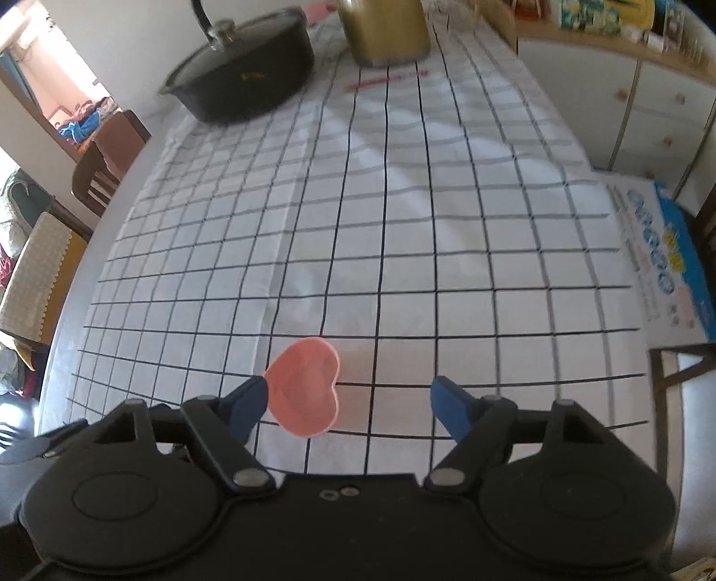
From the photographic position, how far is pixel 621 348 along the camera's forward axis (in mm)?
200

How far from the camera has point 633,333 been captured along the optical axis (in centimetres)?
20.0

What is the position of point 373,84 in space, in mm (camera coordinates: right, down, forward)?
(35, -341, 435)

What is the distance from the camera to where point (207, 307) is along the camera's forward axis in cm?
33.1

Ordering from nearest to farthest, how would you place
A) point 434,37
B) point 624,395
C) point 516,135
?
point 624,395, point 516,135, point 434,37

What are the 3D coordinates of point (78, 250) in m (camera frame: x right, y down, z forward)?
(-1.635, -0.323, 1.482)

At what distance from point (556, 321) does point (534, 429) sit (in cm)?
18.9

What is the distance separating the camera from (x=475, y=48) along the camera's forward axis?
0.42 meters

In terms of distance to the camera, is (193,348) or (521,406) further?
(193,348)

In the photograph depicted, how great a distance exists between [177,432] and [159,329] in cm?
31.3

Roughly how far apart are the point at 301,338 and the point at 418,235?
0.457 ft

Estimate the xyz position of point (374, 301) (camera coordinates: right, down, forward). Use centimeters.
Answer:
(1.9, -0.2, 28.1)

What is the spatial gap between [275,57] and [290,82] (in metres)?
0.06

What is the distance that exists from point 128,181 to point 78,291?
10.03 inches

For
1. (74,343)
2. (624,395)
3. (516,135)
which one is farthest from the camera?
(74,343)

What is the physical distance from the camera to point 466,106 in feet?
1.17

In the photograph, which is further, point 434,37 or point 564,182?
point 434,37

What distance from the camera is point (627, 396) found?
18.4 centimetres

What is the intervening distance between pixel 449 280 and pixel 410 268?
0.116ft

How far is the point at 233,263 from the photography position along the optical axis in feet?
1.14

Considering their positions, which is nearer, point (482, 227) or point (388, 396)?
point (388, 396)

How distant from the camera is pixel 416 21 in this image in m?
0.38

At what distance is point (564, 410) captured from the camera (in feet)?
0.25
